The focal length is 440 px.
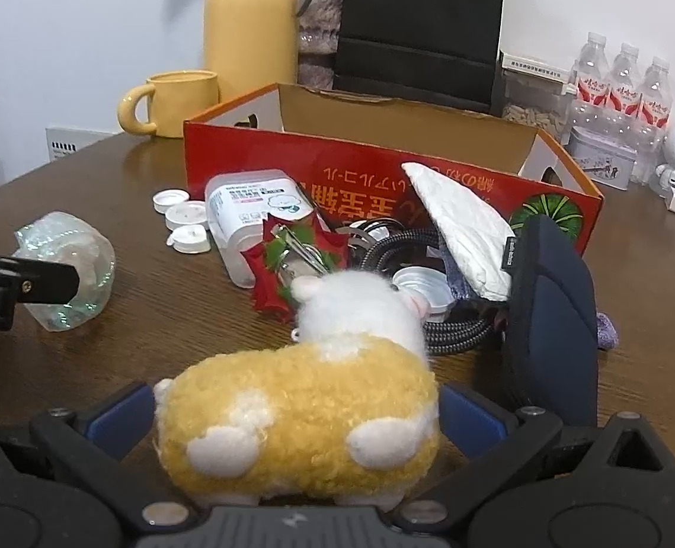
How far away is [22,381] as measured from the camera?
179 millimetres

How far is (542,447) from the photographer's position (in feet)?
0.245

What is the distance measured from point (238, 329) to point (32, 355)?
11.7 cm

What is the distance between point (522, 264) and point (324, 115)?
371 mm

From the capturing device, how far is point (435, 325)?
236 mm

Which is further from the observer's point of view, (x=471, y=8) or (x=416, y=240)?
(x=471, y=8)

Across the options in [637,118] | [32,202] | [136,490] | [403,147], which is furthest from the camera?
[637,118]

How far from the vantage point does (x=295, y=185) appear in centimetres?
30.1

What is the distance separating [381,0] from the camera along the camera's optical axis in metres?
0.590

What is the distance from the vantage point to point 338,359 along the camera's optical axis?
14.5cm

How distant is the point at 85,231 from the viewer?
0.214 metres

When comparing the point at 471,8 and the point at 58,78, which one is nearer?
the point at 471,8

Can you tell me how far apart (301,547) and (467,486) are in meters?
0.030

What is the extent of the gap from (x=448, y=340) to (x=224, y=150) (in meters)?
0.217

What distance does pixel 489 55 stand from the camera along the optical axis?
566mm

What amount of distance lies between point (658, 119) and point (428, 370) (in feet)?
2.313

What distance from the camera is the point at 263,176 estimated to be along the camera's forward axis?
30.4cm

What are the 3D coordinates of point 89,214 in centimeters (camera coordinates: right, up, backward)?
(-20.7, 5.1, -32.8)

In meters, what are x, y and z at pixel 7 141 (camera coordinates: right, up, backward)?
(-1.178, 0.487, -1.220)

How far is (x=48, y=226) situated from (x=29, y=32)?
1295 millimetres

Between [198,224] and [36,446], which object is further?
[198,224]

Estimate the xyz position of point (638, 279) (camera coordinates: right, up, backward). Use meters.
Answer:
(0.274, -0.005, -0.334)

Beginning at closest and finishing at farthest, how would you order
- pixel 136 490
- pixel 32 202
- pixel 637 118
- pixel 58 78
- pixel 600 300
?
1. pixel 136 490
2. pixel 600 300
3. pixel 32 202
4. pixel 637 118
5. pixel 58 78
